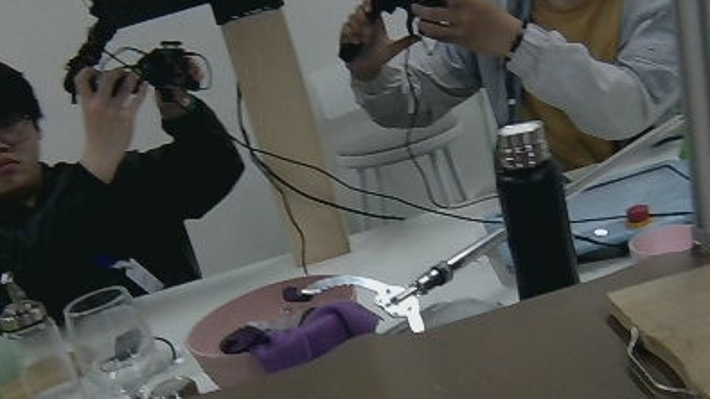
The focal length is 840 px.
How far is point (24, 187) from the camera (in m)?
1.349
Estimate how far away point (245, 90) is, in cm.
111.2
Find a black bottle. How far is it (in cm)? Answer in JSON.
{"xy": [531, 189], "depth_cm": 77.3}
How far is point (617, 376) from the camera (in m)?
0.540
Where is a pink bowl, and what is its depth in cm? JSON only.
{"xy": [263, 306], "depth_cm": 94.2}
